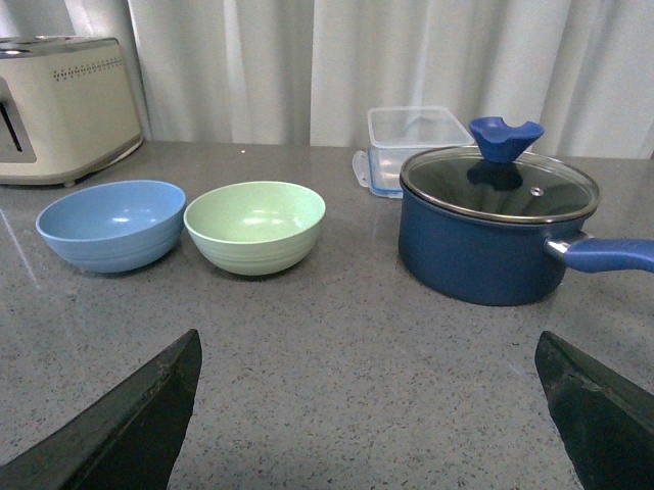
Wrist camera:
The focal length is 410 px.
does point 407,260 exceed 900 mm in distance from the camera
nope
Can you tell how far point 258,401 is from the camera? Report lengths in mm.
263 mm
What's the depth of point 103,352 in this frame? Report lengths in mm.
303 mm
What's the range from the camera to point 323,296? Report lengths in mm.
359 mm
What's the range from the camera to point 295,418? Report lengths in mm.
252 mm
